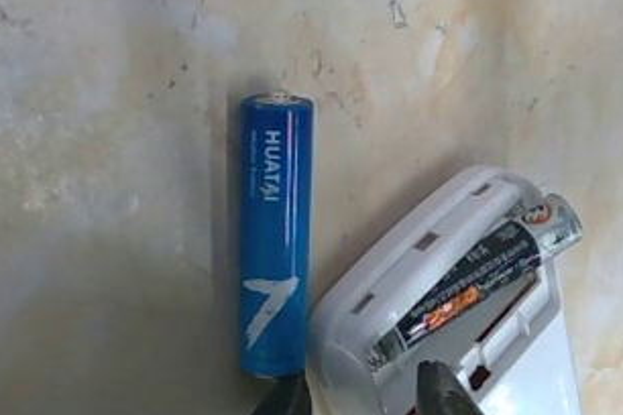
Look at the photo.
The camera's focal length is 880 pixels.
Q: From the image, estimate how long the blue battery @ (273, 112) really is.
A: Looks like 1.7 inches.
Q: Work out how far the blue battery @ (273, 112) is from the camera's viewpoint.
A: Roughly 4.9 inches from the viewpoint.
